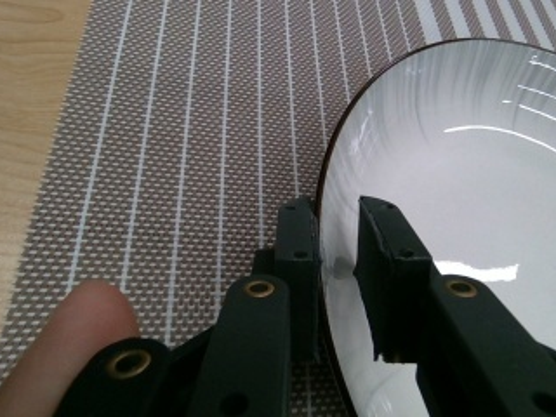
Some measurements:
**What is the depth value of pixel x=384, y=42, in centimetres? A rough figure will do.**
18 centimetres.

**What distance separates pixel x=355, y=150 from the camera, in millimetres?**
120 millimetres.

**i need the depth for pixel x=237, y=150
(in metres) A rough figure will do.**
0.13 metres.

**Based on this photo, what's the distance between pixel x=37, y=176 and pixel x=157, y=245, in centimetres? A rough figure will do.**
4 centimetres.

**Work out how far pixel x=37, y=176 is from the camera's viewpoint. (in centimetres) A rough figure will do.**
11 centimetres.

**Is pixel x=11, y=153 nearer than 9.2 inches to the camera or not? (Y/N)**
Y.

